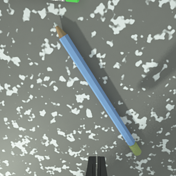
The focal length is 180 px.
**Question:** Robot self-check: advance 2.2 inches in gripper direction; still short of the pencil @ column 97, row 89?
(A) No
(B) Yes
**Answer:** (A)

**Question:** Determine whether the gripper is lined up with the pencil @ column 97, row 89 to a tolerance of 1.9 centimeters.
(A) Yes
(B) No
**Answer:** (B)

